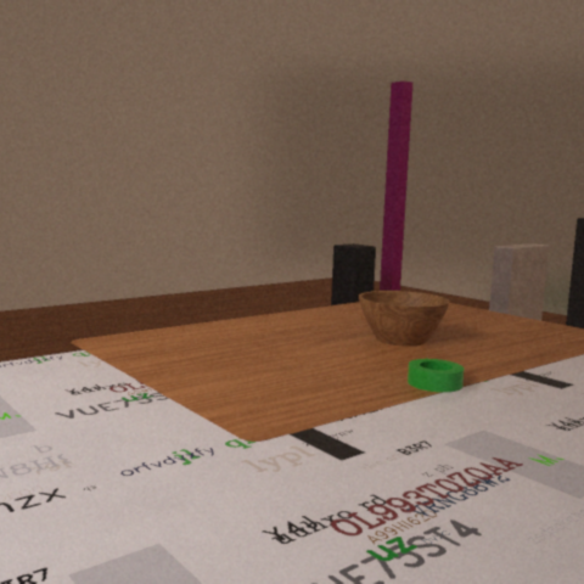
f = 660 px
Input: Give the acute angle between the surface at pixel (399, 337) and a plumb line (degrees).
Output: Approximately 31 deg
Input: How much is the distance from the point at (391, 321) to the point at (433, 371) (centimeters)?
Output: Approximately 16 cm
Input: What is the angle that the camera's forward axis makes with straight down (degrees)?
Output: Approximately 80 deg
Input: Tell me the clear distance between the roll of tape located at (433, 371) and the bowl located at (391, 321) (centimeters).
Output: Approximately 10 cm
